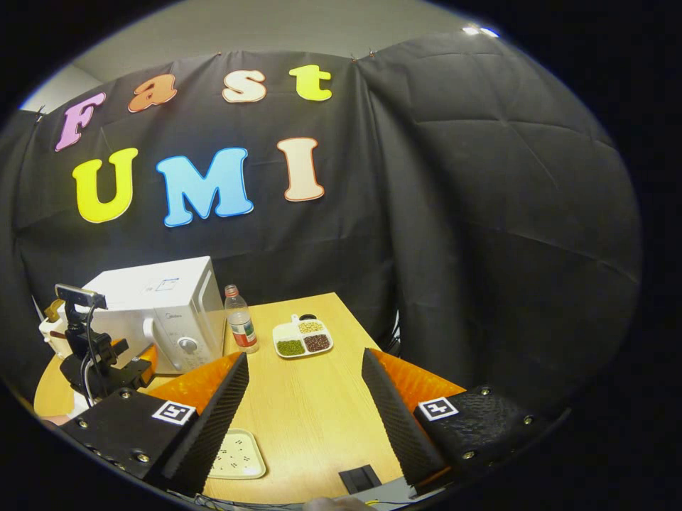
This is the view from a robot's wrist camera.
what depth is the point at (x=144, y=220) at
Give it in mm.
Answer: 583
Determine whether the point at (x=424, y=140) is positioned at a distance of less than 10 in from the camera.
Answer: No.
